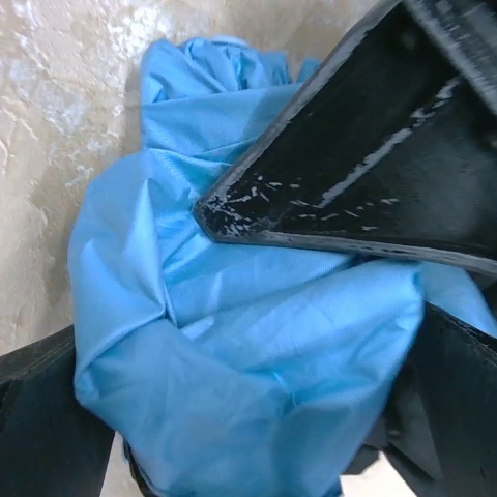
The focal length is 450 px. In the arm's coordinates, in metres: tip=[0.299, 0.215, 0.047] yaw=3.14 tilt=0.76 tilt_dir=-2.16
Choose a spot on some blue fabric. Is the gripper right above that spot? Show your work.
Blue fabric: at (242, 341)
Spot straight below the gripper: (272, 334)
Gap right in the image ~ -0.025 m
Gap up in the image ~ 0.015 m
Image right, in the arm's axes = (cos(yaw), sin(yaw)) = (cos(3.14), sin(3.14)) = (-1.000, 0.002)
Image up, in the arm's axes = (-sin(yaw), cos(yaw)) = (-0.002, -1.000)
Move = gap right * image right + gap up * image up = -0.025 * (-1.000, 0.002) + 0.015 * (-0.002, -1.000) = (0.025, -0.015) m
Target = tip + move = (0.299, 0.215) + (0.025, -0.015) = (0.324, 0.200) m
Length of the move = sqrt(0.025**2 + (-0.015)**2) = 0.029 m
Lined up (within 0.02 m)? 0.029 >= 0.02, so no
